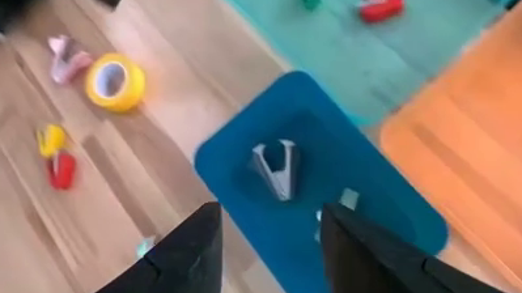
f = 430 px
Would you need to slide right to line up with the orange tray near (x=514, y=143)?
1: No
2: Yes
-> 2
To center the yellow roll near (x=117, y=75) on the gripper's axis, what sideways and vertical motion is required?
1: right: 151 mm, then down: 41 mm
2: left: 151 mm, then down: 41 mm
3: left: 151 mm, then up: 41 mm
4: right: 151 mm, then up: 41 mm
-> 2
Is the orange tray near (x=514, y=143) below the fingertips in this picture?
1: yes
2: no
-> 2
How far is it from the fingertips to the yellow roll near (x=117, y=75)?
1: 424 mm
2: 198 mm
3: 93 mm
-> 1
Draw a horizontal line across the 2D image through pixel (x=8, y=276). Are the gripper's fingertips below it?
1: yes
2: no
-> 2
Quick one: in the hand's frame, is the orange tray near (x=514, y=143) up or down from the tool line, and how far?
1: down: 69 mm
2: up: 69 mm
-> 1
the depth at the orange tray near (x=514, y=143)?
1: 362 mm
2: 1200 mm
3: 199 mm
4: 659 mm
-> 1
